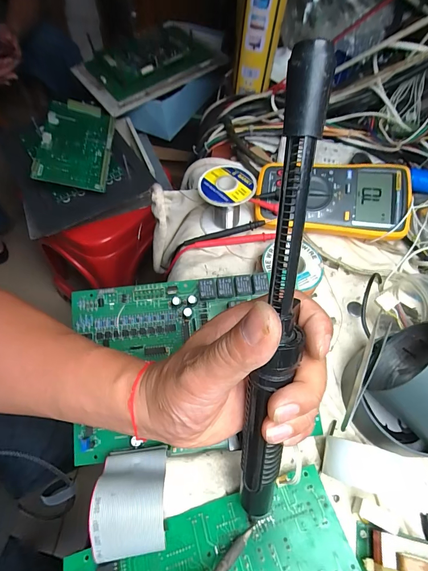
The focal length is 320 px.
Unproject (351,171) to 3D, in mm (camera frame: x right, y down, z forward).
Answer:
(164, -136, 380)

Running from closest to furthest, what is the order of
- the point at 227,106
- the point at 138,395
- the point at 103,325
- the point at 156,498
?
1. the point at 138,395
2. the point at 156,498
3. the point at 103,325
4. the point at 227,106

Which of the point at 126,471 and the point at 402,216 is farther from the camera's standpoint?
the point at 402,216

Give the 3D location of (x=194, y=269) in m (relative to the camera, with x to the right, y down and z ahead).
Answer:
(-0.023, -0.019, 0.377)

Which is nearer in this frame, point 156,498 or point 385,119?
point 156,498

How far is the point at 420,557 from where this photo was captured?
23.8cm

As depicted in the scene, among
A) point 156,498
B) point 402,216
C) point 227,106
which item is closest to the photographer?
point 156,498

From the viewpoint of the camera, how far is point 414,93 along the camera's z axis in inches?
19.25

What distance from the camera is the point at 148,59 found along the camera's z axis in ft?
2.19

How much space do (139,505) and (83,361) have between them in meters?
0.11

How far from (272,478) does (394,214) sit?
31.3 cm

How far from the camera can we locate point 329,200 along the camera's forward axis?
380mm

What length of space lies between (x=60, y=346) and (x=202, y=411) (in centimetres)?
12.6

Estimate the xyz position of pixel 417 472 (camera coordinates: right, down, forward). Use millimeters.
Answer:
(186, 170, 291)

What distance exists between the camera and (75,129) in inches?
23.39

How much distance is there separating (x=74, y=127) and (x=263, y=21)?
37.1cm

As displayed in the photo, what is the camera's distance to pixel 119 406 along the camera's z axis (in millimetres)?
209

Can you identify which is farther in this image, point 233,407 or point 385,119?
point 385,119

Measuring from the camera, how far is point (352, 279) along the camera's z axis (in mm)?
382

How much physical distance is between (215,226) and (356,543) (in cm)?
34.1

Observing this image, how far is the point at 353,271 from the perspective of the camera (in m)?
0.38

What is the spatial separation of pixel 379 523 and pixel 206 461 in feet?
0.48

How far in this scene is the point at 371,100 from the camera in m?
0.47
